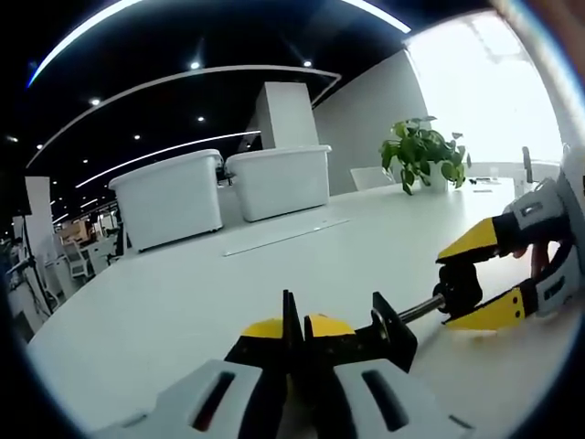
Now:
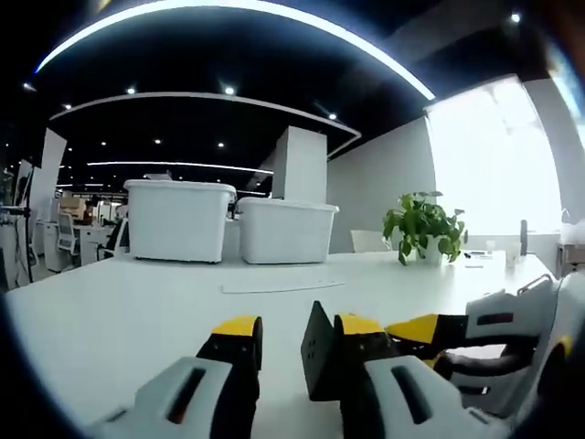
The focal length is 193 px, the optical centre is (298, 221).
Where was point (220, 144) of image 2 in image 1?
[200, 119]
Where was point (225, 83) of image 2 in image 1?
[189, 59]
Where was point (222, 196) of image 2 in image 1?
[207, 162]
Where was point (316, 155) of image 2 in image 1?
[299, 104]
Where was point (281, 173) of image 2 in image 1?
[268, 129]
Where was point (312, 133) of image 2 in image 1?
[290, 85]
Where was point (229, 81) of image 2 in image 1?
[193, 56]
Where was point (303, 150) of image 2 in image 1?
[284, 103]
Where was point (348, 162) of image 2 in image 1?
[334, 105]
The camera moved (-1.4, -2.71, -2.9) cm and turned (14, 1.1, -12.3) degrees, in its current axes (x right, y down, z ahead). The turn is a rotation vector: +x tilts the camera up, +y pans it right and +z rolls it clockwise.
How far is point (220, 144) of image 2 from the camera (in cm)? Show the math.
Match in image 1: (200, 119)
Lens distortion: too large to triangulate
Depth by eye ≈ 392.4 cm
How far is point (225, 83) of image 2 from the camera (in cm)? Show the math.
Match in image 1: (189, 59)
Lens distortion: too large to triangulate
Depth by eye ≈ 208.8 cm
